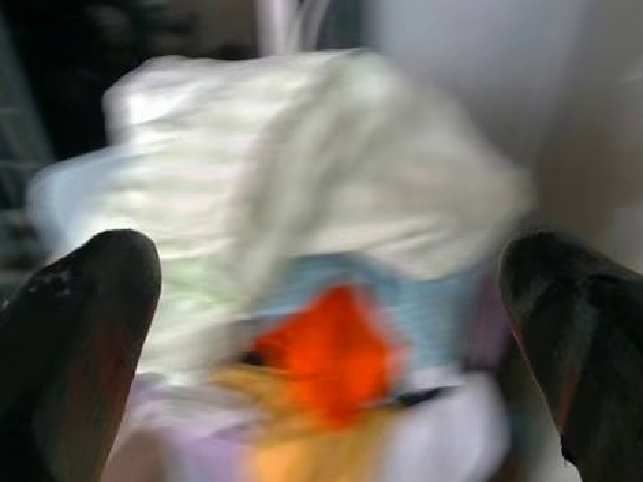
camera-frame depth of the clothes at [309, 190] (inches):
13.2
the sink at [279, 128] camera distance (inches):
Sink not found
